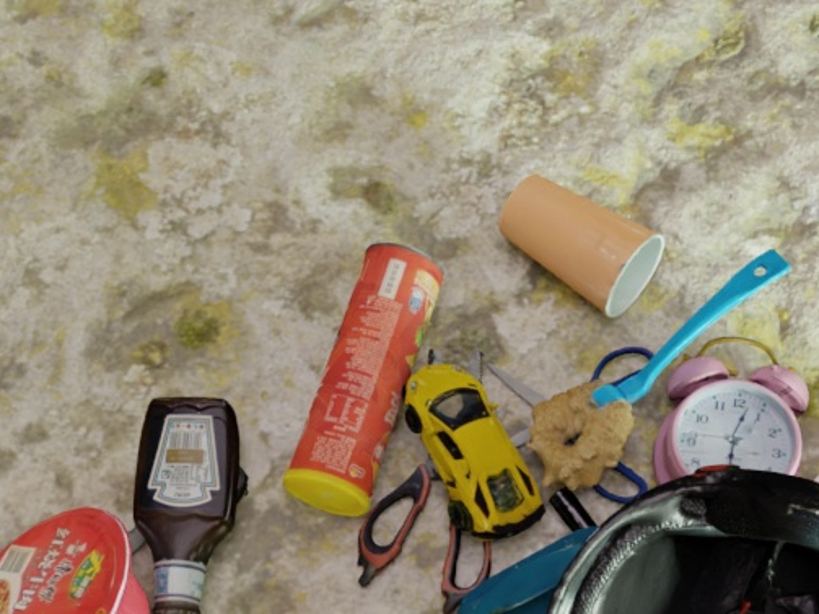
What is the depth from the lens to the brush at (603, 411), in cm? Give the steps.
Edges: (774, 249), (552, 490)
True span across the view ≈ 25.5 cm
Apparent span = sqrt((774 - 552)^2 + (490 - 249)^2) = 328 px
Focal length ≈ 1490 px
Distance = focal length * true span / apparent span = 1490 * 25.5 / 328 = 115.8 cm
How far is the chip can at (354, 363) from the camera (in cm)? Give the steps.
Edges: (408, 247), (319, 510)
True span across the view ≈ 22.3 cm
Apparent span = sqrt((408 - 319)^2 + (510 - 247)^2) = 278 px
Distance = focal length * true span / apparent span = 1490 * 22.3 / 278 = 119.5 cm
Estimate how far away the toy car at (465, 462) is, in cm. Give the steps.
Edges: (427, 364), (513, 535)
True span across the view ≈ 15.0 cm
Apparent span = sqrt((513 - 427)^2 + (535 - 364)^2) = 191 px
Distance = focal length * true span / apparent span = 1490 * 15.0 / 191 = 117.0 cm
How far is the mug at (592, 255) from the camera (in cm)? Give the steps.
Edges: (511, 192), (647, 284)
True span across the view ≈ 13.6 cm
Apparent span = sqrt((647 - 511)^2 + (284 - 192)^2) = 164 px
Distance = focal length * true span / apparent span = 1490 * 13.6 / 164 = 123.6 cm
